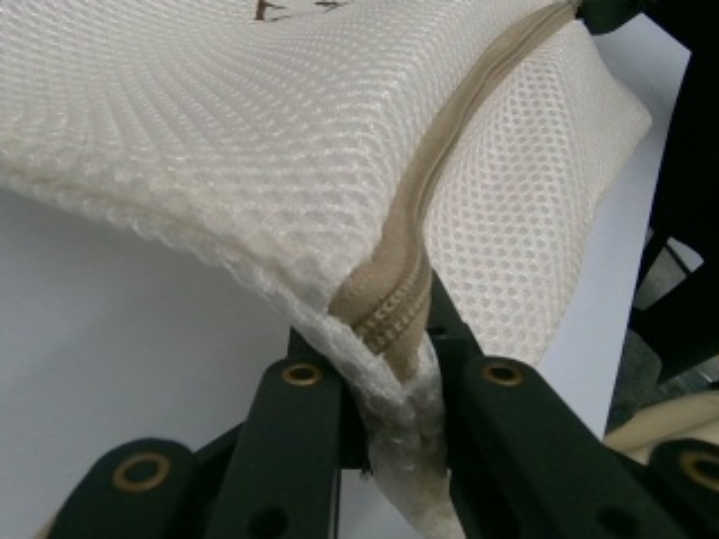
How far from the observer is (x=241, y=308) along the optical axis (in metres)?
0.114

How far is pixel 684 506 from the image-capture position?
5.3 centimetres

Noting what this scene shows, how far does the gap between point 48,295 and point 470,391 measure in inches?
3.61

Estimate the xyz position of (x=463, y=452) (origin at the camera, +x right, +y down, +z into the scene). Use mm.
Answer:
(15, 27, 72)

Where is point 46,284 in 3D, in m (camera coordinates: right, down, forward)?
(-0.070, 0.003, 0.103)

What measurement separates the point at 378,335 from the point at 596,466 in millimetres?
33

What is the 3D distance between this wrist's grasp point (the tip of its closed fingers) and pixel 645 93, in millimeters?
311

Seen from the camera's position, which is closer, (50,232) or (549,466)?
(549,466)

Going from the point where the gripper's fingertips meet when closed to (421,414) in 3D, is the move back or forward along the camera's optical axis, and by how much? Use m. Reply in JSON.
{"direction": "back", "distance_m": 0.039}

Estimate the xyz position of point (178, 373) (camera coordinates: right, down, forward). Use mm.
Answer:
(-41, 24, 108)

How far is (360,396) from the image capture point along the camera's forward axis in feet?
0.247

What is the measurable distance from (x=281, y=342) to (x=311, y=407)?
4.8 cm

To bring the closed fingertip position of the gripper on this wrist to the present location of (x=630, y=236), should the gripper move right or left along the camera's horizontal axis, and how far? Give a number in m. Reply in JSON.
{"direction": "right", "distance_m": 0.123}

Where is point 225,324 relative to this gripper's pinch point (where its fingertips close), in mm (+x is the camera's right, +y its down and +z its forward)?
(-34, 6, 3)

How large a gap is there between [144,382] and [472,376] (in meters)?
0.072

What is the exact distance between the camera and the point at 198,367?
4.36 inches

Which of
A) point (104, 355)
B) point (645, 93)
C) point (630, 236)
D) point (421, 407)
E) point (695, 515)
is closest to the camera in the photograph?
point (695, 515)

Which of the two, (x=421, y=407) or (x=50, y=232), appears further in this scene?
(x=50, y=232)

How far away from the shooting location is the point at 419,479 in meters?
0.079

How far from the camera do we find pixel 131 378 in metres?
0.103

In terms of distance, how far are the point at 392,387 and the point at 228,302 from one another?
0.176 ft

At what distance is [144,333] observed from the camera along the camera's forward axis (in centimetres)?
10.9

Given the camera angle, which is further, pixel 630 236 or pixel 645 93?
pixel 645 93

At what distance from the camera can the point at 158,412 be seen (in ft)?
0.334

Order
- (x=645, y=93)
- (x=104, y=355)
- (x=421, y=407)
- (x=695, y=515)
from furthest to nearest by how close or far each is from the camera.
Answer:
(x=645, y=93) > (x=104, y=355) > (x=421, y=407) > (x=695, y=515)

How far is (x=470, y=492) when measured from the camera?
0.070 m
